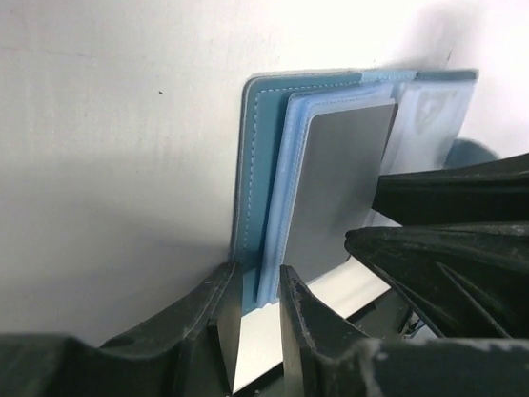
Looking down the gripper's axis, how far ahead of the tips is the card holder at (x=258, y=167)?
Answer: 0.7in
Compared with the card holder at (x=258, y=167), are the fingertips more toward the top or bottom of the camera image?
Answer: Bottom
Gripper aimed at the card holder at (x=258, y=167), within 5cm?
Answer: Yes
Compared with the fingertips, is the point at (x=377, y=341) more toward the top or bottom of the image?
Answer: Bottom
